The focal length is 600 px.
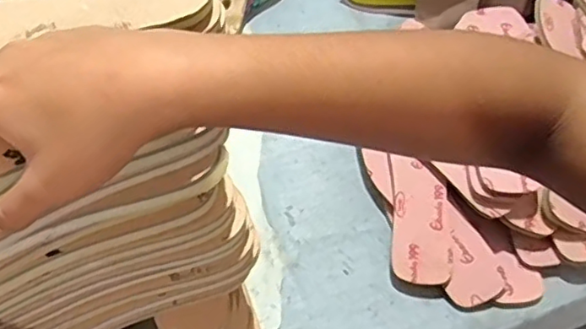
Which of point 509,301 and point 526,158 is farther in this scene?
point 509,301

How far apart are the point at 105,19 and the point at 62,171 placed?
14.0 centimetres

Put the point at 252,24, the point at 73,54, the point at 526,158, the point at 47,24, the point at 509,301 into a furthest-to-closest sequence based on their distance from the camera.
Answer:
the point at 252,24, the point at 509,301, the point at 47,24, the point at 526,158, the point at 73,54

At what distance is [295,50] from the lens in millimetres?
253

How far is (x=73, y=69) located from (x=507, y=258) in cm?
51.8

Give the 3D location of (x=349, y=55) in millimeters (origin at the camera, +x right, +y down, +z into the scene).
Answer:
(24, -48, 264)

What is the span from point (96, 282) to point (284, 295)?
0.982 feet

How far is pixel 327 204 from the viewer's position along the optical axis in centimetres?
68.2

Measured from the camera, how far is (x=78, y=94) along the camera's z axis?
0.749 ft

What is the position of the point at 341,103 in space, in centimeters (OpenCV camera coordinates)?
(2.0, -2.7, 25.9)

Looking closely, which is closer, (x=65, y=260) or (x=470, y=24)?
(x=65, y=260)

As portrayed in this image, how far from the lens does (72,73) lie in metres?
0.232

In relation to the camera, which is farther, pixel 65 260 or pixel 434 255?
pixel 434 255

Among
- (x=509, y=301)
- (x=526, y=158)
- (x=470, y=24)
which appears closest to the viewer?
(x=526, y=158)

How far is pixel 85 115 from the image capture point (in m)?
0.228

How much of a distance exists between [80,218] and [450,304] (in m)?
0.421

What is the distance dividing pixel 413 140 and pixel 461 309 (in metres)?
0.368

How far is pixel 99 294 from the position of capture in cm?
35.8

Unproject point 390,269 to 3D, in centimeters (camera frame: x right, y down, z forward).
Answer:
(9.6, 10.4, 62.5)

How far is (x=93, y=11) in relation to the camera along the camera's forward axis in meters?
0.348

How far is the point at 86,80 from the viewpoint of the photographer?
0.749 ft

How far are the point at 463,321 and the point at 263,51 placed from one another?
1.464 ft

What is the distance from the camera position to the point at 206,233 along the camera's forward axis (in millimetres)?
353
